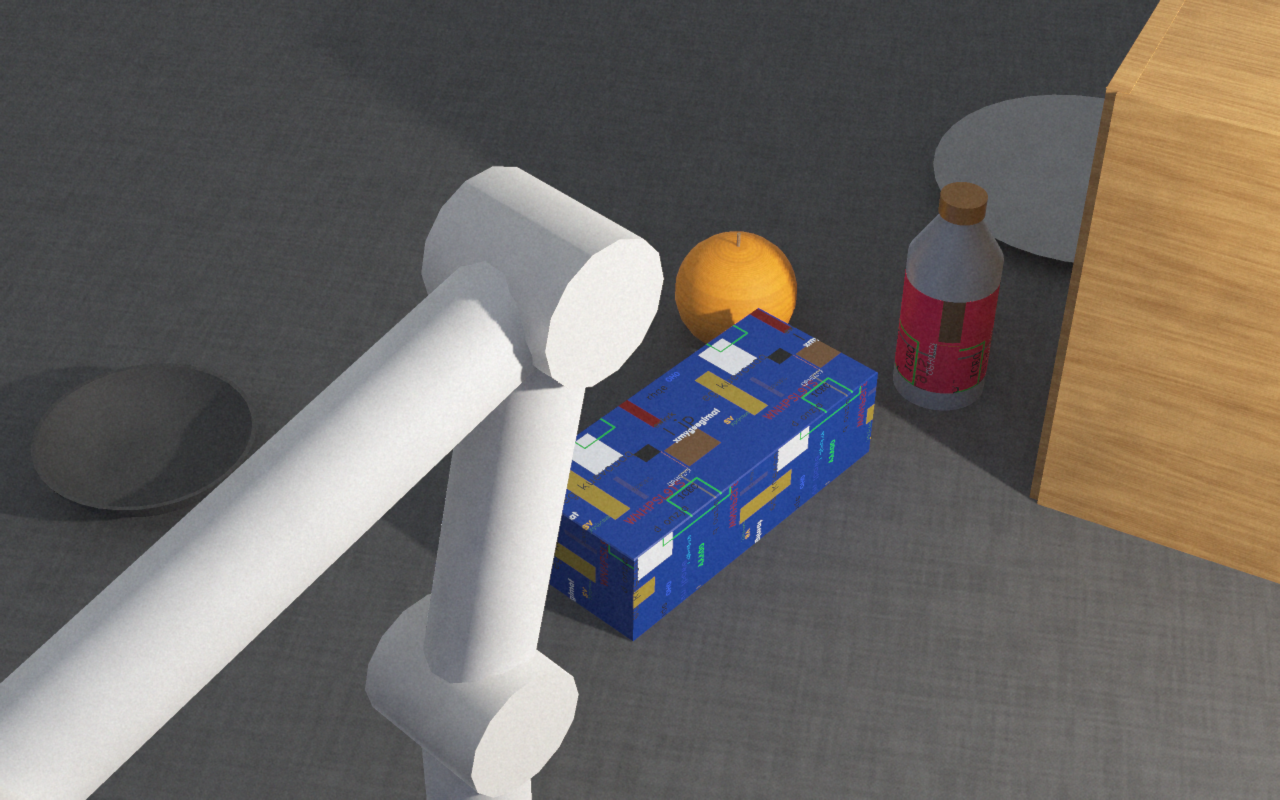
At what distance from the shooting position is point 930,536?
1247 millimetres

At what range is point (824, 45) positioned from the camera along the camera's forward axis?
1702mm

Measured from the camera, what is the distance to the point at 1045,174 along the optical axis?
5.081 feet

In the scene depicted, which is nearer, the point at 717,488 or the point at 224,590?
the point at 224,590

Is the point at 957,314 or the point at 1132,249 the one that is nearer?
the point at 1132,249

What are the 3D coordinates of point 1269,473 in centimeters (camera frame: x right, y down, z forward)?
(37.2, 4.3, 117.4)

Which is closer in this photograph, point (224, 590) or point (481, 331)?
point (224, 590)

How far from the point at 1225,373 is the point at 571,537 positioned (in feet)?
1.281

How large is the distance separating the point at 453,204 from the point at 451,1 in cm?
100.6

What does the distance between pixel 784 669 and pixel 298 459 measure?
1.641 feet

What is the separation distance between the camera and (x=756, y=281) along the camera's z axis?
133.4 centimetres

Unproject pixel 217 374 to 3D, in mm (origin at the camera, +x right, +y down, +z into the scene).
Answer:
(-278, -17, 1309)

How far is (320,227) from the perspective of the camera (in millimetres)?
1492

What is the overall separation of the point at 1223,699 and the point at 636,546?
351 millimetres

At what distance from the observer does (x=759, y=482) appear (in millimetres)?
1207

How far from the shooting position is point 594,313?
2.545 feet

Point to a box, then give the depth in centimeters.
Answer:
[705,467], 119.2 centimeters

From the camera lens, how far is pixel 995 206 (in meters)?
1.509
